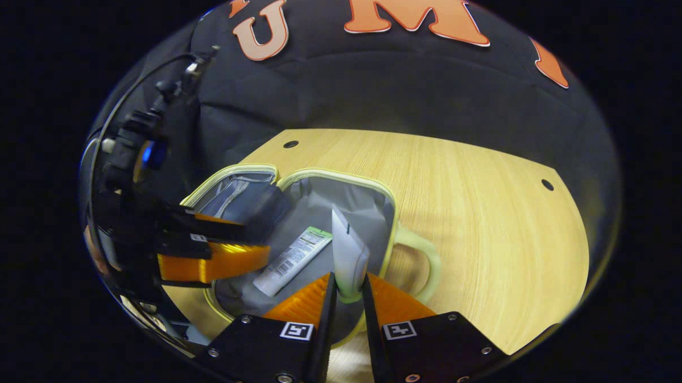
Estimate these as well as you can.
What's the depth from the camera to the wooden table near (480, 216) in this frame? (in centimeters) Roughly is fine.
26 cm
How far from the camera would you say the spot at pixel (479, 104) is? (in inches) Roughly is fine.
13 in
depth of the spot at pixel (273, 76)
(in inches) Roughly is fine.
19 in
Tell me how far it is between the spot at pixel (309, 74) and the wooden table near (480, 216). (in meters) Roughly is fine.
0.61 m
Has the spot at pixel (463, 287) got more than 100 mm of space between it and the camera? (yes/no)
yes
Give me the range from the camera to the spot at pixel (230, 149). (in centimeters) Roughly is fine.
75 cm
